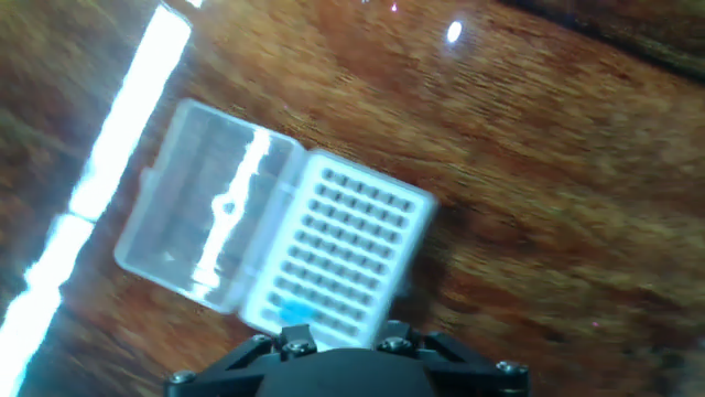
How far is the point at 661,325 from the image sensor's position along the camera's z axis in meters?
0.36

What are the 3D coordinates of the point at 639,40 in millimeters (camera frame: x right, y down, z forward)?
(208, -113, 367)

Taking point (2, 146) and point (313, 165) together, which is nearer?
point (313, 165)

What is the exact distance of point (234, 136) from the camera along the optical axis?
373 millimetres

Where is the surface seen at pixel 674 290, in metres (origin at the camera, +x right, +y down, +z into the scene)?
(0.232, 0.070, 0.364)

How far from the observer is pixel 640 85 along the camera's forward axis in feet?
1.20

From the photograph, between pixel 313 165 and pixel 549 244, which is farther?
pixel 549 244

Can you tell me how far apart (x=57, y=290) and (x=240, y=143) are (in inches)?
6.98

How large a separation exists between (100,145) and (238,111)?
107mm

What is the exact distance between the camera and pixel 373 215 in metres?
0.33

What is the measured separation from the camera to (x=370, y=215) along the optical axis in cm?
32.9

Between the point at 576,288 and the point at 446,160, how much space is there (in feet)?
0.44

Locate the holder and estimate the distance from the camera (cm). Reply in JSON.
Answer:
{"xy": [353, 259], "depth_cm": 32.7}

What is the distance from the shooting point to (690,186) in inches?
14.36

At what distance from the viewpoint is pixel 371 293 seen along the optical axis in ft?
1.07

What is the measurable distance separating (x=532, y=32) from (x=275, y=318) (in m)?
0.28

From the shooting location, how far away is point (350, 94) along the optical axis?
373mm
